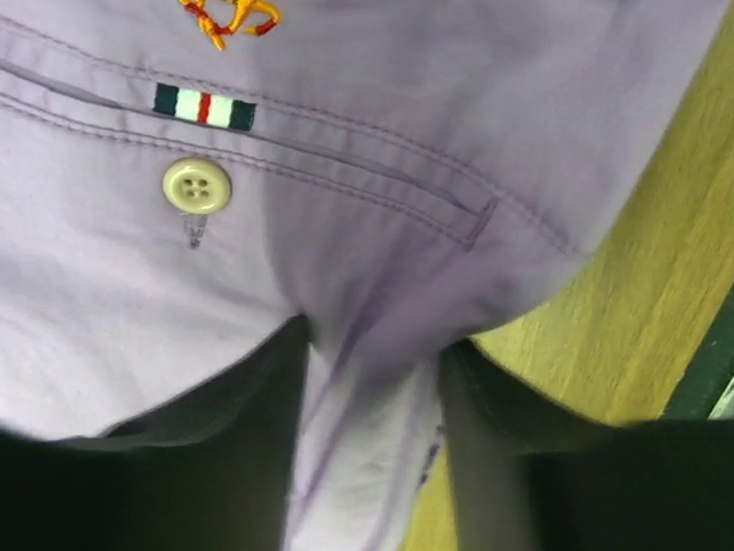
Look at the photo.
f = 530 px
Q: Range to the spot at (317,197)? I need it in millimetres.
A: Approximately 130 mm
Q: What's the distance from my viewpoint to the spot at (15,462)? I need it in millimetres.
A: Approximately 39 mm
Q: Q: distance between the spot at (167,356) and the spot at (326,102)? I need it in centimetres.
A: Approximately 9.0 cm
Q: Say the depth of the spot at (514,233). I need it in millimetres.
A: Approximately 128 mm
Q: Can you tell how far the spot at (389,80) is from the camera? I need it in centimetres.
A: Approximately 11.6 cm
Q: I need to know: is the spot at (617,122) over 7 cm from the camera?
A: Yes
